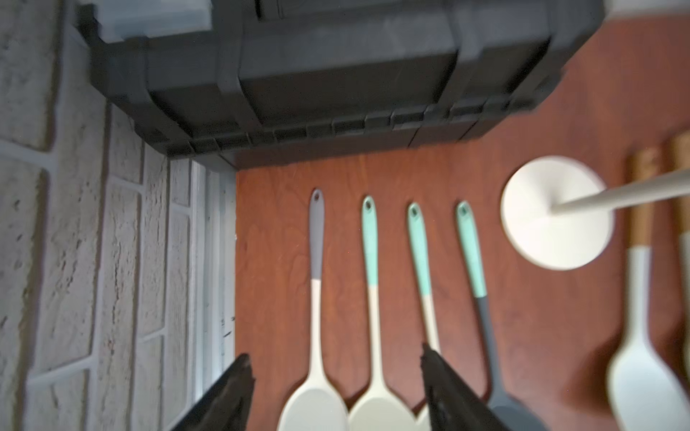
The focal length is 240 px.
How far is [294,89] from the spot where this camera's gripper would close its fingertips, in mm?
191

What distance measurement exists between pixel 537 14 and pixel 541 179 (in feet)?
0.76

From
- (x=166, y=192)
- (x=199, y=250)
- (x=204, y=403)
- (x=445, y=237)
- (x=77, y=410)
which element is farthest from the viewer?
(x=445, y=237)

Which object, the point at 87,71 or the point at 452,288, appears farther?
the point at 452,288

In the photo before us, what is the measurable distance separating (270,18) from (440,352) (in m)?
0.38

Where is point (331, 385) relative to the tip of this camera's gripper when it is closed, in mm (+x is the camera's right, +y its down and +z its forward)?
(-10, 148, 220)

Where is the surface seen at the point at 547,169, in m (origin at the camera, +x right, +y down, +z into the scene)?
(0.294, -0.070, 0.341)

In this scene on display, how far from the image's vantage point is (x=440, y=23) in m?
0.18

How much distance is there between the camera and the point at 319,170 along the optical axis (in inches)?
14.22

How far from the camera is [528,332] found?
1.034 ft

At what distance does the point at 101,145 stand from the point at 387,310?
33.6 centimetres

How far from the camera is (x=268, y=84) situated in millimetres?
195

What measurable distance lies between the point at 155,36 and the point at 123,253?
172 mm

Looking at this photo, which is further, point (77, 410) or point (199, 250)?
point (199, 250)

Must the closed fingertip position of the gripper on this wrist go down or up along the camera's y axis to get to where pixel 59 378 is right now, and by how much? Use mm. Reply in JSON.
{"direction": "down", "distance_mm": 49}

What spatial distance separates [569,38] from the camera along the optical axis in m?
0.18

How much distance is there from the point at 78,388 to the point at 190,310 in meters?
0.12

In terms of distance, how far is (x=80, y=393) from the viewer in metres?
0.18

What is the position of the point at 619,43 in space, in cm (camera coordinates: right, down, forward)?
(42.9, -25.8, 37.1)

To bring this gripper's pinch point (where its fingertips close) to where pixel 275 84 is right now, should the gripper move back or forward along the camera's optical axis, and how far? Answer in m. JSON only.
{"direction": "forward", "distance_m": 0.100}

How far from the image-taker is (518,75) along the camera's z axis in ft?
0.68

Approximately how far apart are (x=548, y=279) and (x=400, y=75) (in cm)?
32.0

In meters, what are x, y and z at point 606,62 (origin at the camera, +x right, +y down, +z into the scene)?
(0.405, -0.228, 0.367)

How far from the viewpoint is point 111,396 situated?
20.0 centimetres

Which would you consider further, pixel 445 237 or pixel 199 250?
pixel 445 237

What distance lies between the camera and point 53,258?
0.535ft

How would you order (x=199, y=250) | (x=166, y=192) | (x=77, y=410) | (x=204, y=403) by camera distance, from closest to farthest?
(x=204, y=403) < (x=77, y=410) < (x=166, y=192) < (x=199, y=250)
